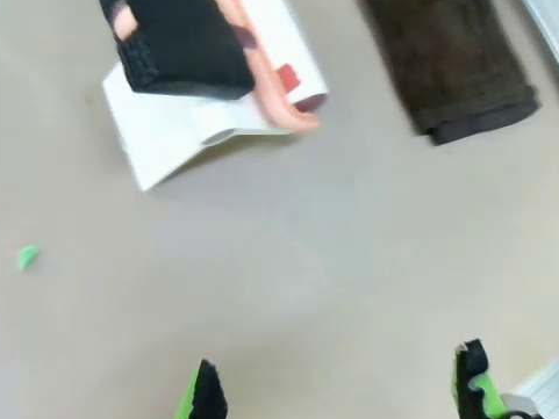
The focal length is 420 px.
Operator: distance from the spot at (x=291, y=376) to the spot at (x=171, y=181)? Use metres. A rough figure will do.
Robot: 0.19 m
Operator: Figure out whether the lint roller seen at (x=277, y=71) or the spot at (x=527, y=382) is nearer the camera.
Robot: the lint roller seen at (x=277, y=71)
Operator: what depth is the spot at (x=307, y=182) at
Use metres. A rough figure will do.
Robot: 0.35 m
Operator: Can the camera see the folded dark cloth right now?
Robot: yes
